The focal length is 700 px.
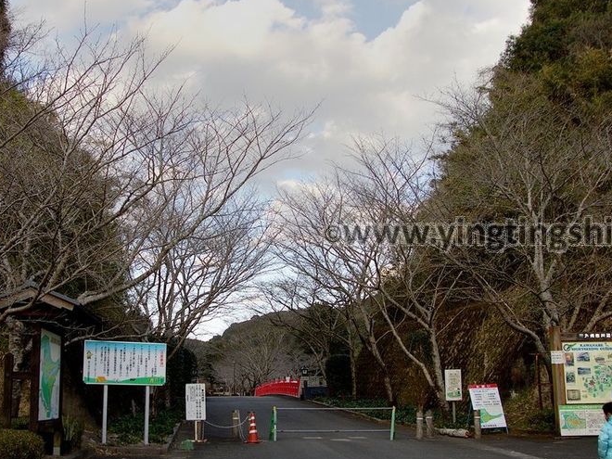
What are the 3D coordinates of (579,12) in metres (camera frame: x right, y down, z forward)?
(12.38, -9.90, 33.12)

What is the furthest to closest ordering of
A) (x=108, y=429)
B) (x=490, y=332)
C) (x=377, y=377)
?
(x=377, y=377) > (x=490, y=332) > (x=108, y=429)

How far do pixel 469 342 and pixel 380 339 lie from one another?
7308mm

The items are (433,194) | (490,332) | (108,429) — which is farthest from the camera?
(490,332)

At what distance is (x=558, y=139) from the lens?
1932cm

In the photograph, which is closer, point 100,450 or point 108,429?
point 100,450

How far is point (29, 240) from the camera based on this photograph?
36.2 ft

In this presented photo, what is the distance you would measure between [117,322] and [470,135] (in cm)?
1183

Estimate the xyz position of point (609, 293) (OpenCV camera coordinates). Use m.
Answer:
(6.98, 1.48, 16.89)

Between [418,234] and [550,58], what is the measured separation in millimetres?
15624

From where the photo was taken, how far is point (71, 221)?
10452 millimetres

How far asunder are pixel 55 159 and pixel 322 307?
29.8m

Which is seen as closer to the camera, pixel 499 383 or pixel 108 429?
pixel 108 429

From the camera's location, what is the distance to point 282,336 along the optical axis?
2175 inches

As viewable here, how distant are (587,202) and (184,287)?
12188 millimetres

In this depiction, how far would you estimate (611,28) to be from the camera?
31189mm

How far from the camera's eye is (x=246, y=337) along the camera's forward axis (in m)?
56.5

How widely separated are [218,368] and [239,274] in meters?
46.7

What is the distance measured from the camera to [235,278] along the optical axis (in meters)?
22.5

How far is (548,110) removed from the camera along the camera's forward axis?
2359 cm

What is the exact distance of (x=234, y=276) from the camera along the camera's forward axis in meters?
22.4

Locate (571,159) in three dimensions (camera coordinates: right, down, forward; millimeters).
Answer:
(6807, -1816, 18722)

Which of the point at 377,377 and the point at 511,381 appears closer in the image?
the point at 511,381
